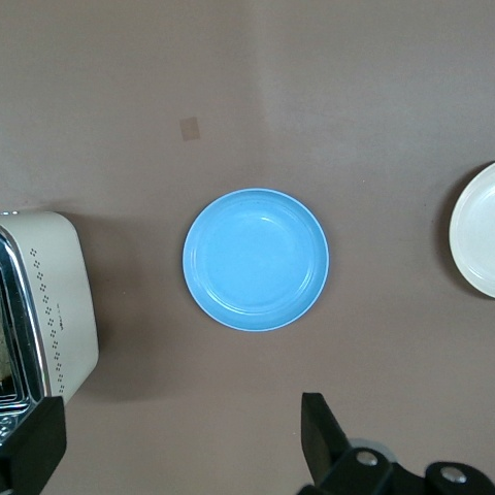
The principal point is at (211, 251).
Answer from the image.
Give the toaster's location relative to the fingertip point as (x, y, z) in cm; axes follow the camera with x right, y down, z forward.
-18.5, -5.9, 24.4

